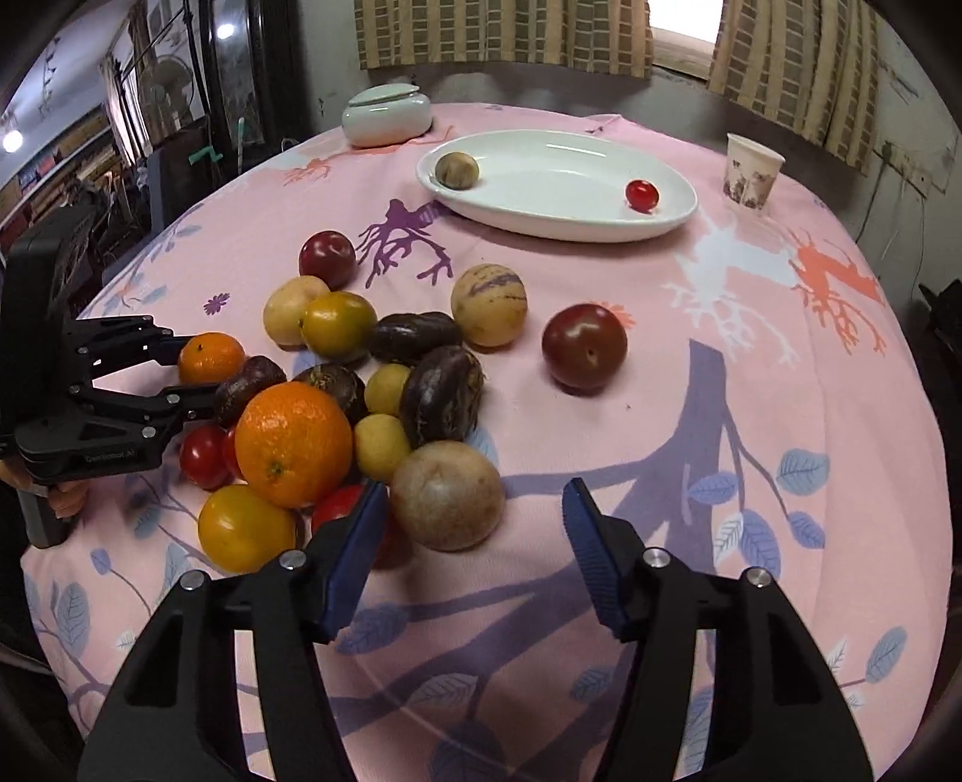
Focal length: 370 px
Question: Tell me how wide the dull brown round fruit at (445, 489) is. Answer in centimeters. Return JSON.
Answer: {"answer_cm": 3.9}

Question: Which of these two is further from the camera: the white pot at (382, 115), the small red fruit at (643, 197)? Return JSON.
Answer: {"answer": "white pot"}

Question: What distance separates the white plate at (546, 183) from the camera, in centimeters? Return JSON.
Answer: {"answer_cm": 31.3}

